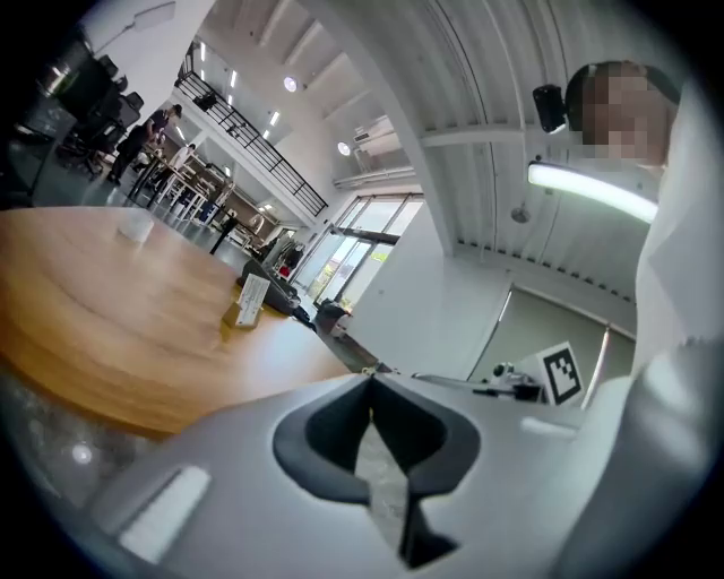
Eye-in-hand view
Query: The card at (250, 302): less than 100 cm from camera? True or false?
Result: True.
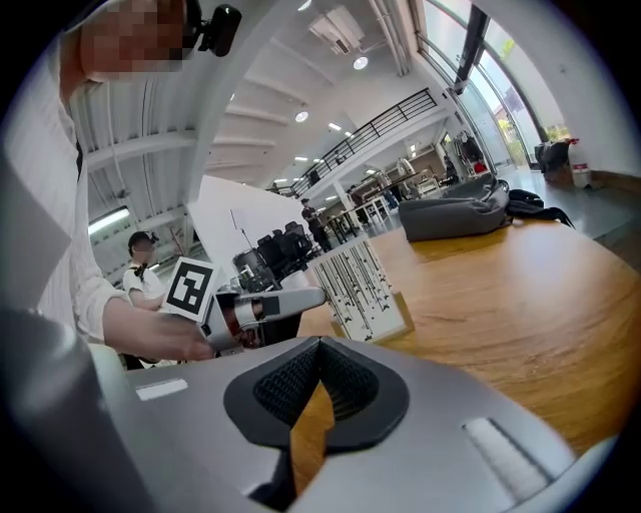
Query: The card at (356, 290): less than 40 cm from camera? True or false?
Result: True.
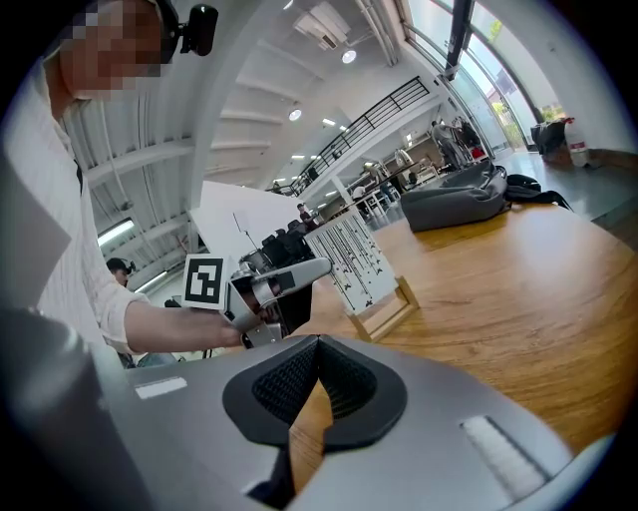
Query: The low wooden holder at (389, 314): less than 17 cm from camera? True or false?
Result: False.
